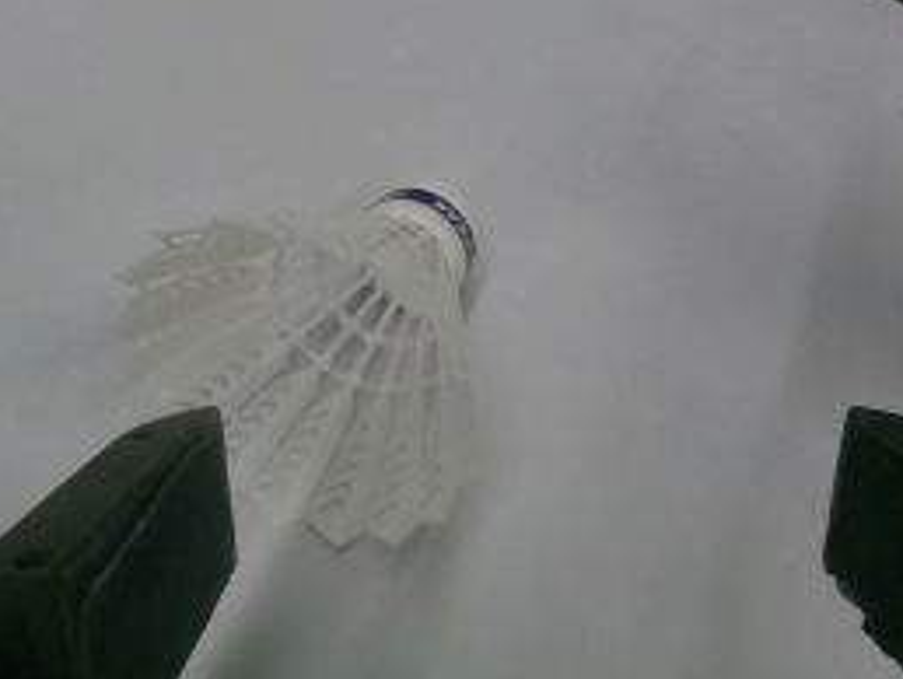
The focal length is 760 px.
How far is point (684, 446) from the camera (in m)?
0.178
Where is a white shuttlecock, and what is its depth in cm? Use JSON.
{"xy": [292, 316], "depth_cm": 16.8}
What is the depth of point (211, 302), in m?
0.164
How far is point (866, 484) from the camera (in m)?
0.084
